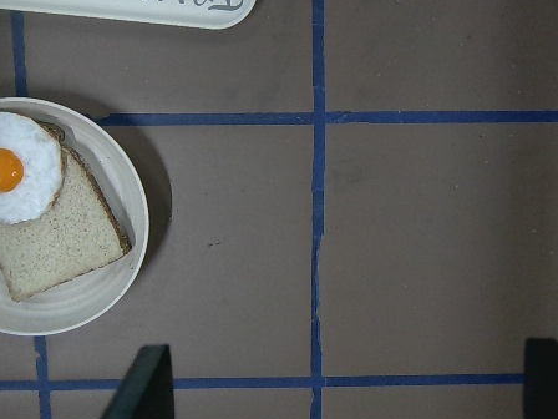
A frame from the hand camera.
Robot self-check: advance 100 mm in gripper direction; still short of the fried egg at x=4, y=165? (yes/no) Yes
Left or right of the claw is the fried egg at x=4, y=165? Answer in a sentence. To center on the fried egg at x=4, y=165, the arm must translate left.
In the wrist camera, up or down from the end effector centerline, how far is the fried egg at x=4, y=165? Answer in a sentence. The up/down move of the end effector in its own frame that lines it up with the fried egg at x=4, y=165 is 10 mm up.
